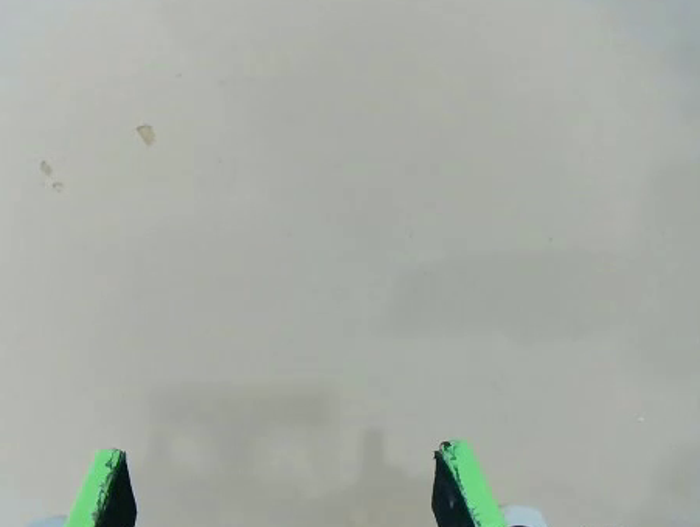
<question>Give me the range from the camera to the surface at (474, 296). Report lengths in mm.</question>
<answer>253</answer>
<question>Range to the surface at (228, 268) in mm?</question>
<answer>254</answer>
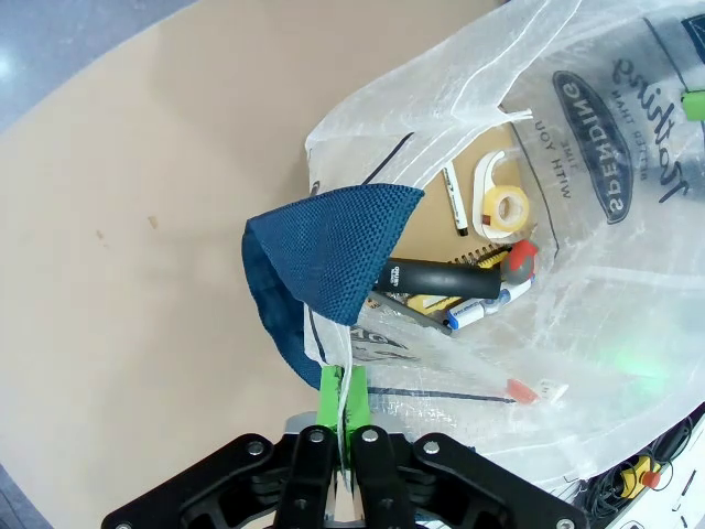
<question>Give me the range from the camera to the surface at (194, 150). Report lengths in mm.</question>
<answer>341</answer>
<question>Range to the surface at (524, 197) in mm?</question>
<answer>395</answer>
